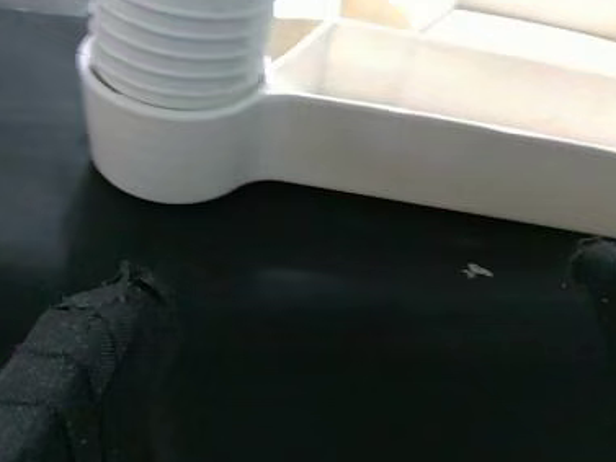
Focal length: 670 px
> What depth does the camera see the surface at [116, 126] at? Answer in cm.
19.0cm
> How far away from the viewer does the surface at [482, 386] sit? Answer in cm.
21.6cm
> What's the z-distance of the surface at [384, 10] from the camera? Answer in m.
0.255m
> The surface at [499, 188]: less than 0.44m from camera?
yes
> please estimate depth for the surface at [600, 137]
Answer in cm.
24.7cm
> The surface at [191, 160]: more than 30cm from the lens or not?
no
